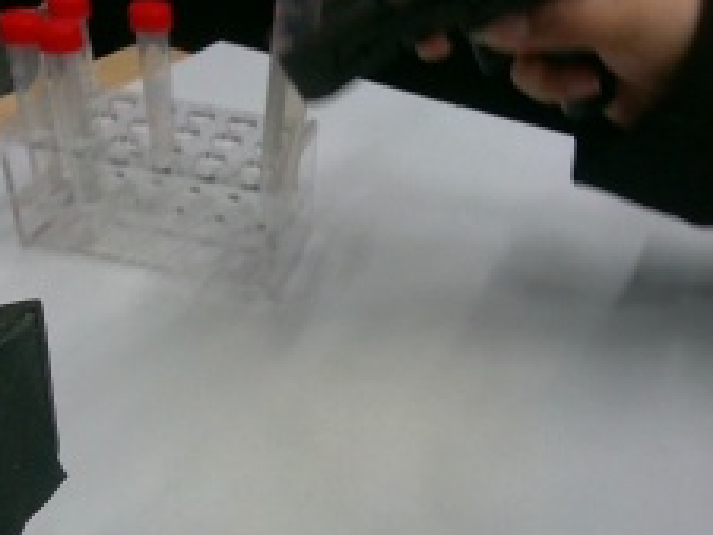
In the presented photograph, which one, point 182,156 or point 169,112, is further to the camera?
point 169,112

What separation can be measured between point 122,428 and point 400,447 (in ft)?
0.403

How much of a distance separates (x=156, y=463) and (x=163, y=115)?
0.657ft

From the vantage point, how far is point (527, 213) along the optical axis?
47.9cm

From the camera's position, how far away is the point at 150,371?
0.322 meters

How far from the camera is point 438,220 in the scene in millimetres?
461

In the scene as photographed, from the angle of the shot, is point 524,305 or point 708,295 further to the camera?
point 708,295

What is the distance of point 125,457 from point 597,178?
0.802 feet

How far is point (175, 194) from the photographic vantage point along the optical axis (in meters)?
0.351

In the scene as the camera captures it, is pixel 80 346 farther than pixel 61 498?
Yes

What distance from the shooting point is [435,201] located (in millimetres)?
481

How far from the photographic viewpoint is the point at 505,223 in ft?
1.529

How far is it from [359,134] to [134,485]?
357 millimetres

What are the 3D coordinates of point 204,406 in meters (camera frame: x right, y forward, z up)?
(-0.070, 0.309, -0.064)

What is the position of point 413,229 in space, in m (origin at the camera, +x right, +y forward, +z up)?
(0.036, 0.448, 0.024)

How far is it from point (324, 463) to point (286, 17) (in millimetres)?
179

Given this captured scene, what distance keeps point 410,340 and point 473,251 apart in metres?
0.097

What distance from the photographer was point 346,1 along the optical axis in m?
0.261

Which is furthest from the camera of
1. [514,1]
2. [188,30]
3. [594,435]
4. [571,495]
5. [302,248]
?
[188,30]

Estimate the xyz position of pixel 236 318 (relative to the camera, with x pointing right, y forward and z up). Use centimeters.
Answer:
(-6.4, 36.2, -2.7)

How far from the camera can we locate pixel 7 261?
37.9 cm

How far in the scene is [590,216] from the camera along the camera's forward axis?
484mm

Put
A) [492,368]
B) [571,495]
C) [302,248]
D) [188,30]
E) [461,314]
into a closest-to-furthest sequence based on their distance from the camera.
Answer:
[571,495] → [492,368] → [461,314] → [302,248] → [188,30]
